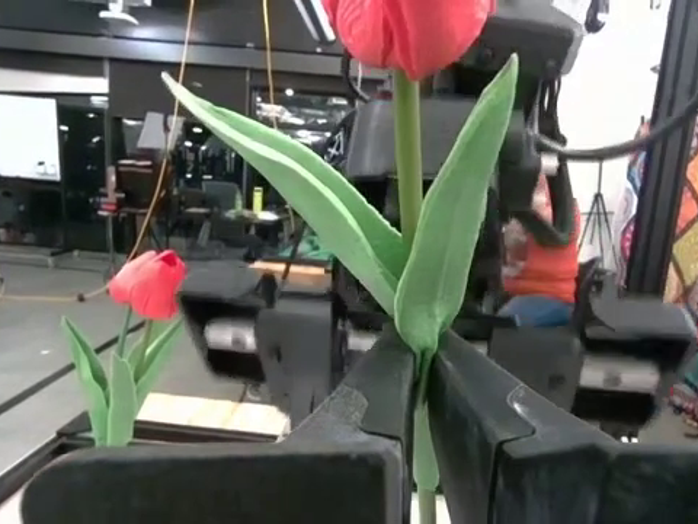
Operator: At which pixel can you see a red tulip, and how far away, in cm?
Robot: <406, 29>, 8.4 cm
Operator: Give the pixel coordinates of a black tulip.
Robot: I can't spot any black tulip.
